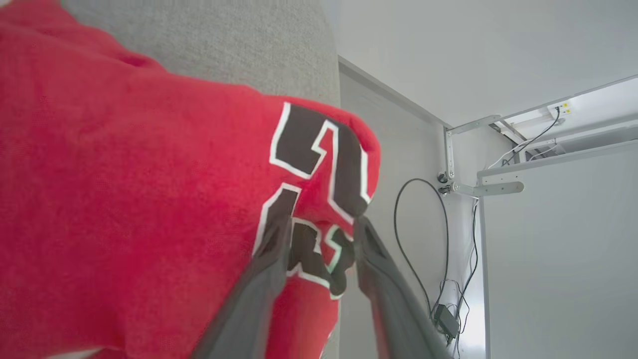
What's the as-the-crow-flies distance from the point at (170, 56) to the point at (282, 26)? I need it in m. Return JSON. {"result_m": 0.120}
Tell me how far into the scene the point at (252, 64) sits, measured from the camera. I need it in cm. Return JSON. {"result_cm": 19.5}
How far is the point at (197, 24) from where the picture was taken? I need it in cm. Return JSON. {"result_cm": 16.9}
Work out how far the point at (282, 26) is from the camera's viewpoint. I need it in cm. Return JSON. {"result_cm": 23.2}
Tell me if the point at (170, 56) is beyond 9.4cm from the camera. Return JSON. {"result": true}
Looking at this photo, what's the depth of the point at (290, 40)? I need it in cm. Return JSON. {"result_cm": 23.5}
